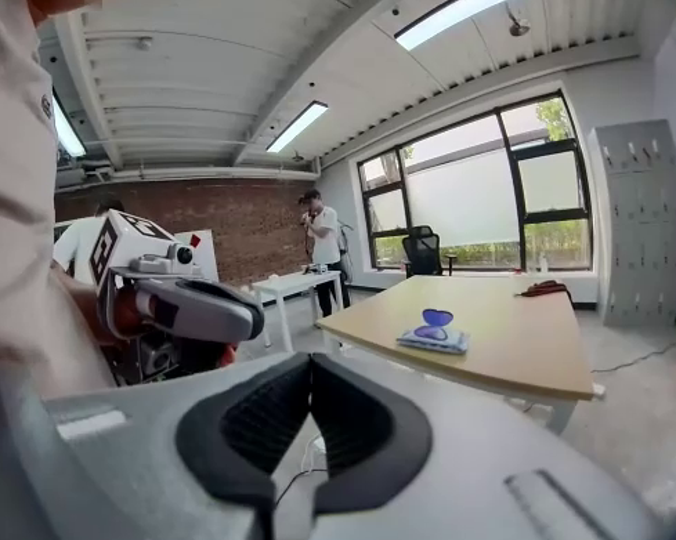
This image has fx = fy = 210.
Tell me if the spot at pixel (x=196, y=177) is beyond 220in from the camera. no
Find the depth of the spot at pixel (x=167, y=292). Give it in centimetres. ~12cm
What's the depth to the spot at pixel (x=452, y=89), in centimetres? ~214cm
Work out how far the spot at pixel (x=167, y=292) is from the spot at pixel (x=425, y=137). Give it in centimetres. ~409cm
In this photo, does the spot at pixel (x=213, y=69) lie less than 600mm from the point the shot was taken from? no
